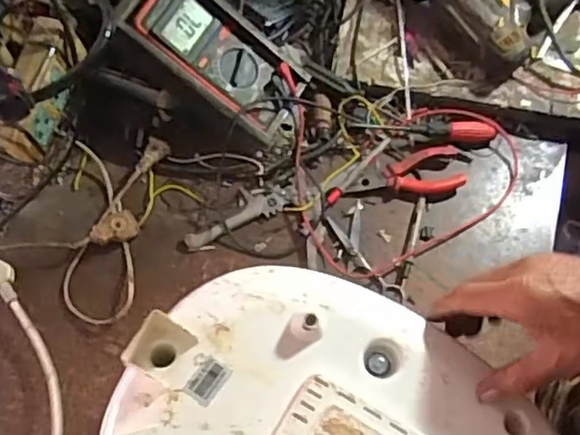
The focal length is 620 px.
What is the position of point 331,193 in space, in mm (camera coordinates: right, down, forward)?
(45, -22, 688)

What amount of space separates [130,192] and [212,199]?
89 millimetres

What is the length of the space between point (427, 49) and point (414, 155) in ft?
0.42

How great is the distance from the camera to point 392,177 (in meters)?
0.70

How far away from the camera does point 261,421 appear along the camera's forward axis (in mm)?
394

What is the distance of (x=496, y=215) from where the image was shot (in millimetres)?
698

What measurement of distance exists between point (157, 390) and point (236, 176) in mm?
345

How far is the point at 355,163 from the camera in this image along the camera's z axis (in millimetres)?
713

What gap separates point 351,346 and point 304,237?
10.22 inches

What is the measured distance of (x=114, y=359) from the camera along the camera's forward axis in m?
0.61

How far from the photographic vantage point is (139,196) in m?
0.68

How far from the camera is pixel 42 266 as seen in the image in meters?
0.64

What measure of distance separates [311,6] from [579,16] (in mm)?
316

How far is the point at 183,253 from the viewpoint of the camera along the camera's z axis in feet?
2.18

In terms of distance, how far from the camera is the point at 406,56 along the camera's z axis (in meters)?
0.74

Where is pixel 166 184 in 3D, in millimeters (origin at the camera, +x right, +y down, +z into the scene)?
(-137, -32, 694)

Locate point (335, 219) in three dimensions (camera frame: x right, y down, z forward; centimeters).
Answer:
(4.9, 0.6, 68.5)
